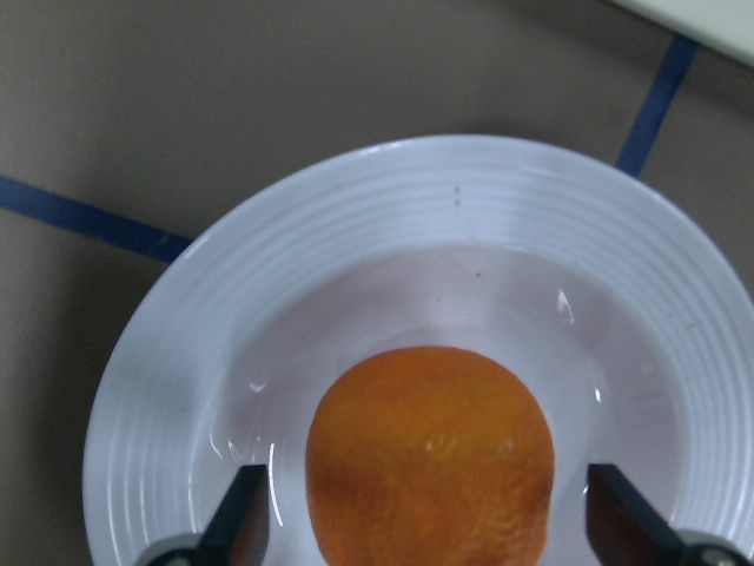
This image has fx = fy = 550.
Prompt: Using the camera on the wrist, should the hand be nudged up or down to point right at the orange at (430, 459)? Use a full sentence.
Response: To face the orange at (430, 459) head-on, the arm should shift in its camera frame up.

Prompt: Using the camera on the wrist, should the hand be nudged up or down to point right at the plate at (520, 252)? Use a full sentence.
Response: To face the plate at (520, 252) head-on, the arm should shift in its camera frame up.

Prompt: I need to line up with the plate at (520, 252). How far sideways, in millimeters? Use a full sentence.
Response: For the fingers to line up with the plate at (520, 252), the hand should shift 30 mm to the right.

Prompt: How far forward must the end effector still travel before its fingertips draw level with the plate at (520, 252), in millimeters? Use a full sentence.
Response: The gripper's remaining advance to be level with the plate at (520, 252) is 14 mm.

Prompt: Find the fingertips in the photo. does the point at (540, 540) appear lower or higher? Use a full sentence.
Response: In the photo, the point at (540, 540) appears lower than the fingertips.

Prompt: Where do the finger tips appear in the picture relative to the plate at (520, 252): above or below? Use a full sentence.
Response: The finger tips appear below the plate at (520, 252) in the picture.

